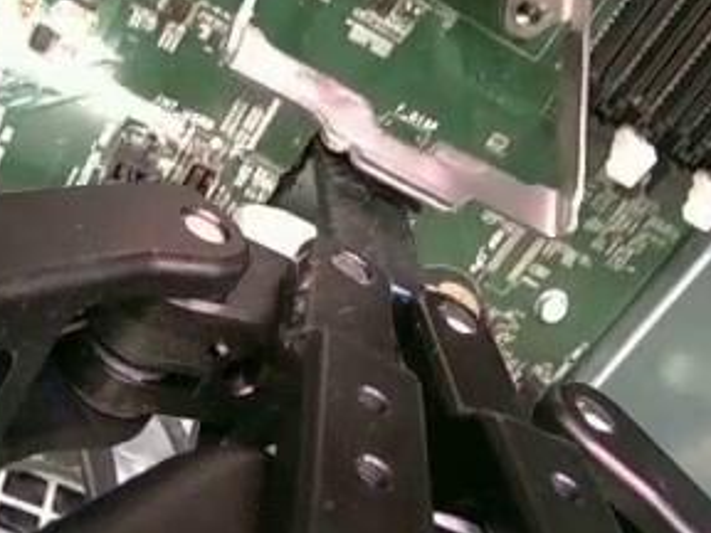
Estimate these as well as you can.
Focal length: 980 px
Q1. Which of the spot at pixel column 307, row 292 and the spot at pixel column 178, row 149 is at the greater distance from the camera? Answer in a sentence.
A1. Out of the spot at pixel column 307, row 292 and the spot at pixel column 178, row 149, the one further from the camera is the spot at pixel column 178, row 149.

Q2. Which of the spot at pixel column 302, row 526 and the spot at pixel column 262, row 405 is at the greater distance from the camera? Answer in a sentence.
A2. Out of the spot at pixel column 302, row 526 and the spot at pixel column 262, row 405, the one further from the camera is the spot at pixel column 262, row 405.

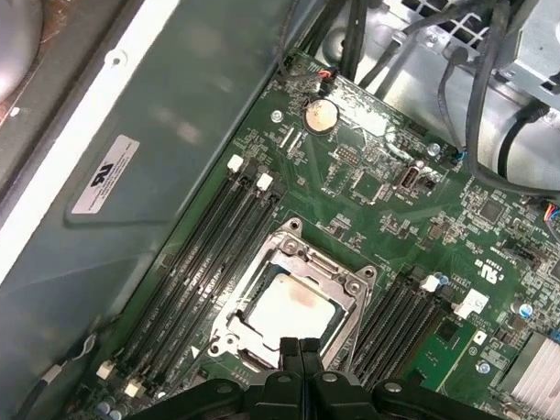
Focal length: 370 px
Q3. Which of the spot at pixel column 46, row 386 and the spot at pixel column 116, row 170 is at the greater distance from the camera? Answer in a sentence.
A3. Out of the spot at pixel column 46, row 386 and the spot at pixel column 116, row 170, the one further from the camera is the spot at pixel column 46, row 386.

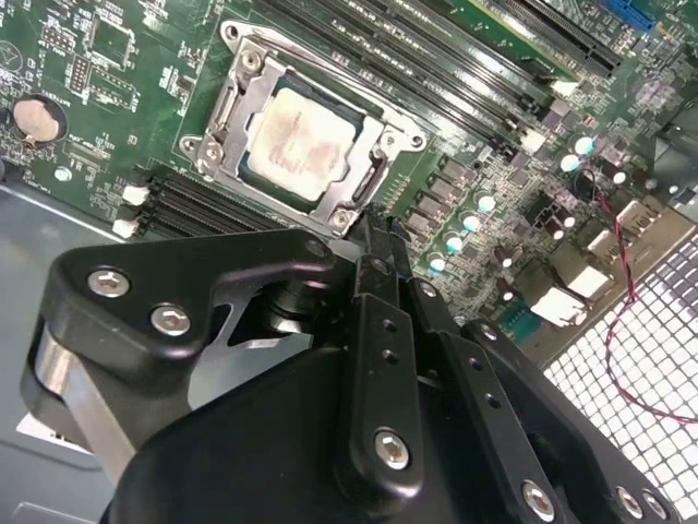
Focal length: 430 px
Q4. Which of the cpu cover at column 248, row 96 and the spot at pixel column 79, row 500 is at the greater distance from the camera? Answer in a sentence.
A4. Out of the cpu cover at column 248, row 96 and the spot at pixel column 79, row 500, the one further from the camera is the cpu cover at column 248, row 96.

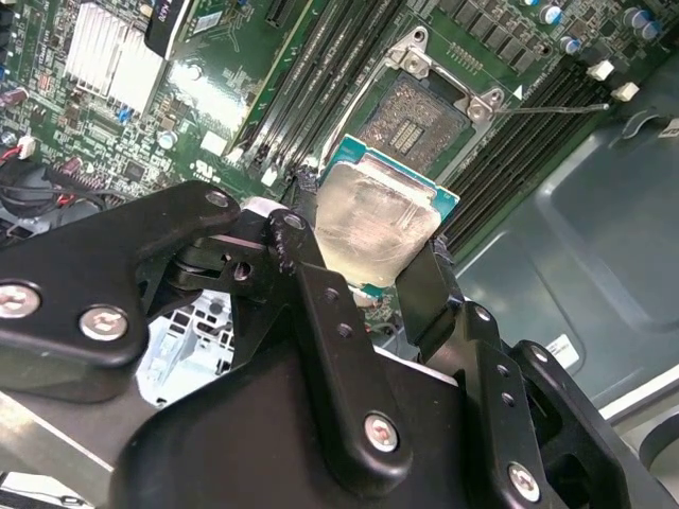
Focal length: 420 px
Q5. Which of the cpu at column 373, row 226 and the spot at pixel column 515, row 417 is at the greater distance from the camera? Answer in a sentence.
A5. Out of the cpu at column 373, row 226 and the spot at pixel column 515, row 417, the one further from the camera is the cpu at column 373, row 226.

